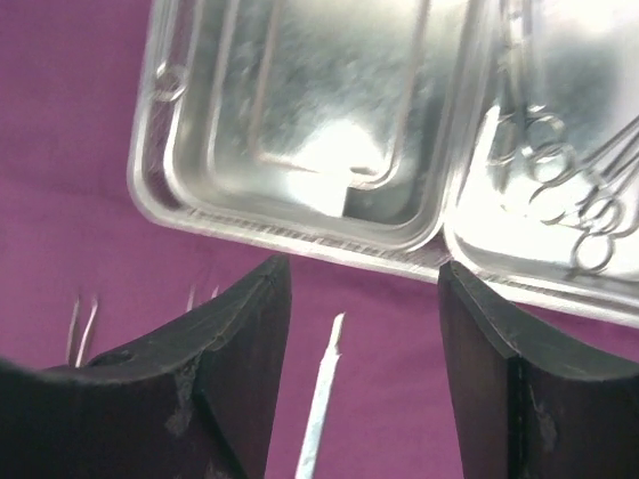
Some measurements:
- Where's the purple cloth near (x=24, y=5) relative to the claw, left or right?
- Left, no doubt.
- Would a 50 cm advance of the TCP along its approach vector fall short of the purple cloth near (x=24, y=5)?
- no
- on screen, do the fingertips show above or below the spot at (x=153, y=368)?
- The fingertips appear above the spot at (x=153, y=368) in the picture.
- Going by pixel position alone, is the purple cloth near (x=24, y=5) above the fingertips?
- Yes.
